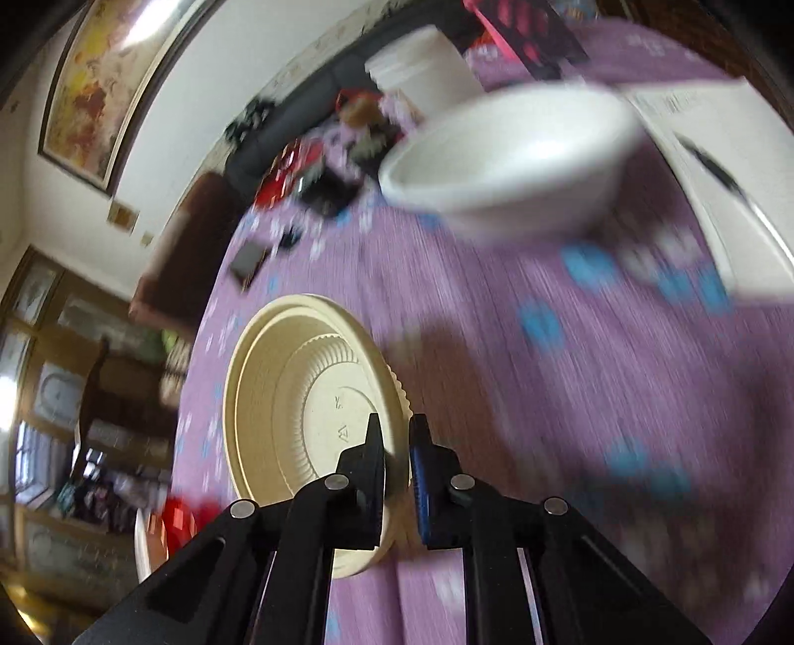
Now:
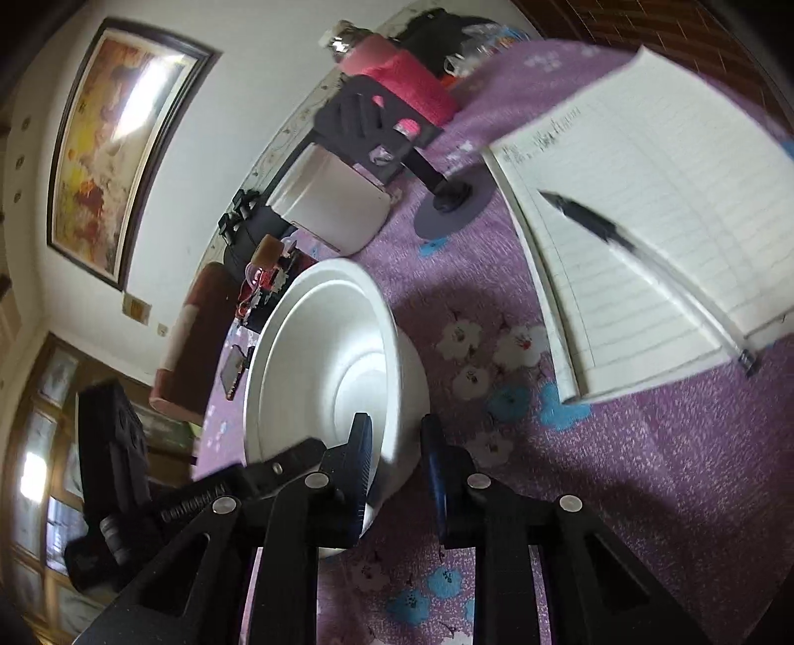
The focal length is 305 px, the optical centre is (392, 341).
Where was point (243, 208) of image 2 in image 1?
[256, 116]
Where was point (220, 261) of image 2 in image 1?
[220, 168]
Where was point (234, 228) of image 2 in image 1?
[242, 136]
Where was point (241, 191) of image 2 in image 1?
[256, 100]
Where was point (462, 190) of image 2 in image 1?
hidden
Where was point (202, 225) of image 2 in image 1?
[206, 132]
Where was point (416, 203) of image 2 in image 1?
hidden
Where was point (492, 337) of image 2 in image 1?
[653, 237]
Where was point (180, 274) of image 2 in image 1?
[174, 181]
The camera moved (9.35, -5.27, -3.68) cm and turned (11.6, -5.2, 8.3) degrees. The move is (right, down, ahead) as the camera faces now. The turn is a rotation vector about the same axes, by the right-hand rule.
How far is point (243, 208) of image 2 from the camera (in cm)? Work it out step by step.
Same point in image 1: (256, 116)
Lens distortion: too large to triangulate
Estimated depth ≈ 134.5 cm
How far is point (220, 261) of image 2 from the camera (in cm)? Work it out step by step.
Same point in image 1: (220, 168)
Lens distortion: too large to triangulate
Estimated depth ≈ 172.6 cm
